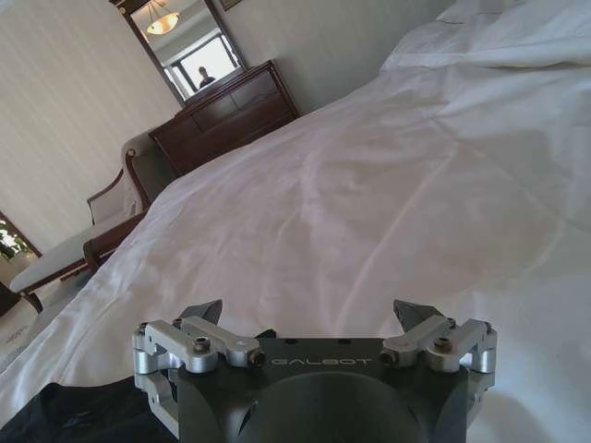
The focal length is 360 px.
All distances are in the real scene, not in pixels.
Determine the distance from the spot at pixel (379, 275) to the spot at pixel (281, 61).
3.144 metres.

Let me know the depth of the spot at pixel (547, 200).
0.347 metres.

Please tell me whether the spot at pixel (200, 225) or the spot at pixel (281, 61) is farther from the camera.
The spot at pixel (281, 61).

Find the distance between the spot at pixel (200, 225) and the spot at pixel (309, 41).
2.779 metres.

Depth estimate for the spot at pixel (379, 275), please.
0.373 metres.

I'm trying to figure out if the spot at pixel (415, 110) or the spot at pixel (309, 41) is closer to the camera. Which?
The spot at pixel (415, 110).

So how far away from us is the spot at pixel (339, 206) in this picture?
0.534 metres.

